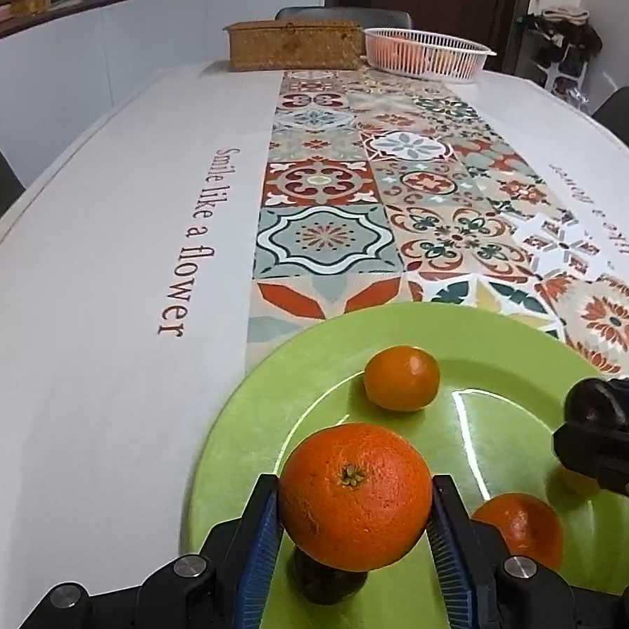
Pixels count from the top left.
Prompt: What 3D move in camera directions (left/right, up/down, forward/back) takes the white basket seen at (428, 51) to the position of the woven box seen at (294, 41)? (Unit: millimetres) Use signs: + is right and down and forward.
Response: (-248, -25, -1)

Prompt: Is the small mandarin seen at (401, 378) narrower than a width of 60 mm? Yes or no?
Response: Yes

Prompt: Which side is the dark fruit seen at (325, 580) on compared to the white basket seen at (428, 51) in the image, right or left?
Response: left

Prompt: For the woven box seen at (294, 41) to end up at the green plate seen at (508, 405), does it shift right or left?
Response: right

